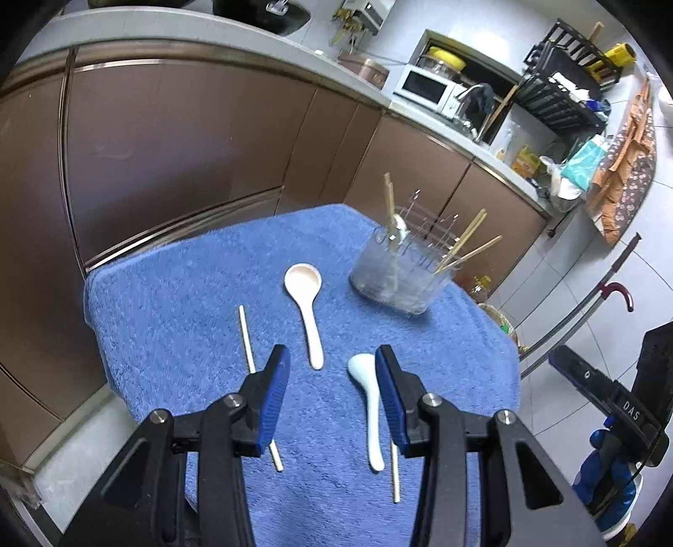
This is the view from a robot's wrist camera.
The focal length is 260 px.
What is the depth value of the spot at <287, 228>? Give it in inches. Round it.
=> The range from the camera to the spot at <287, 228> is 19 in.
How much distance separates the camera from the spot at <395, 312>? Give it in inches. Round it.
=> Relative to the camera, the spot at <395, 312> sits at a depth of 17 in.
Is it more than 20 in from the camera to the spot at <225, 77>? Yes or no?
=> No
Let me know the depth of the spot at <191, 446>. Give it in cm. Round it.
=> From the viewpoint of this photo, the spot at <191, 446> is 6 cm away.
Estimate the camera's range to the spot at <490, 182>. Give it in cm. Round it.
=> The spot at <490, 182> is at a depth of 92 cm.
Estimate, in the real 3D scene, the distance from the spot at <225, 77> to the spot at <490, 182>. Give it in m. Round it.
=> The straight-line distance between the spot at <225, 77> and the spot at <490, 182> is 1.07 m.
